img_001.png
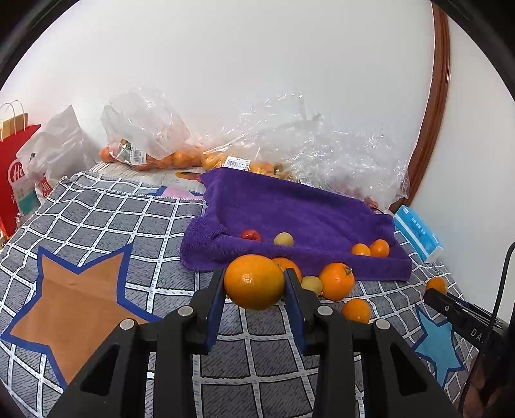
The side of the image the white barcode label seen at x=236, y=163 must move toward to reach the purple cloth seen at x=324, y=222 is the right.
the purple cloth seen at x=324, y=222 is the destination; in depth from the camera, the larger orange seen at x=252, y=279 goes farther
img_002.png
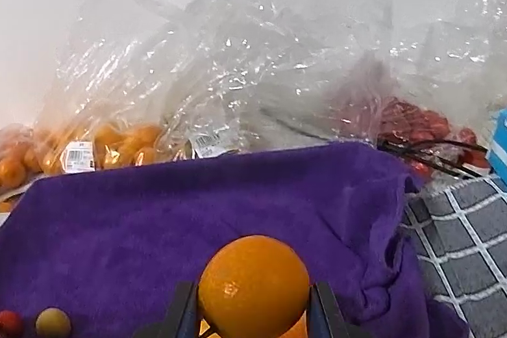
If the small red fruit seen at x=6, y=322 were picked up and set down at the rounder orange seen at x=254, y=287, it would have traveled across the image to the right.
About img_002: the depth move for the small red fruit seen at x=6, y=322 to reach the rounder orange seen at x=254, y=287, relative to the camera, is closer
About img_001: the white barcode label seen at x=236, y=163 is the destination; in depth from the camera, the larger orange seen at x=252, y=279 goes farther
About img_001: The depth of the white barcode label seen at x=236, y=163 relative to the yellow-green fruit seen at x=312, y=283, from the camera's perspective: farther.
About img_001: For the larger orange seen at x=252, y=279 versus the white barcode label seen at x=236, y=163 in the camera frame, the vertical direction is down.
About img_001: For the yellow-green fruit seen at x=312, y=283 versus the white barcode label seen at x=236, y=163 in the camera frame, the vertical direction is down.
